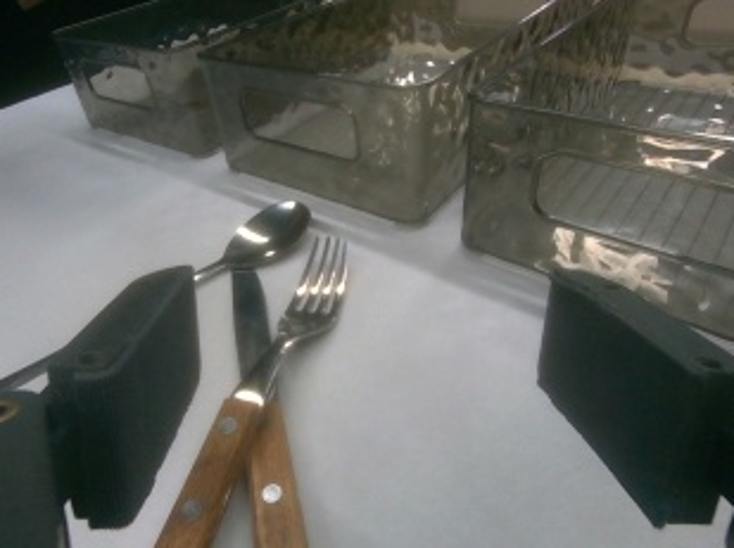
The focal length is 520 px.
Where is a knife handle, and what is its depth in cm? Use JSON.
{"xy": [279, 525], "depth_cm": 14.5}
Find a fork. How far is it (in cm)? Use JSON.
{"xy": [309, 316], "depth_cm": 22.7}
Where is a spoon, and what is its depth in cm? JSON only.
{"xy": [269, 233], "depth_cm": 27.2}
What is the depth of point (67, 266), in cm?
28.0
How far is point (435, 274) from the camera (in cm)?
24.5
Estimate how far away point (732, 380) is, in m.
0.065
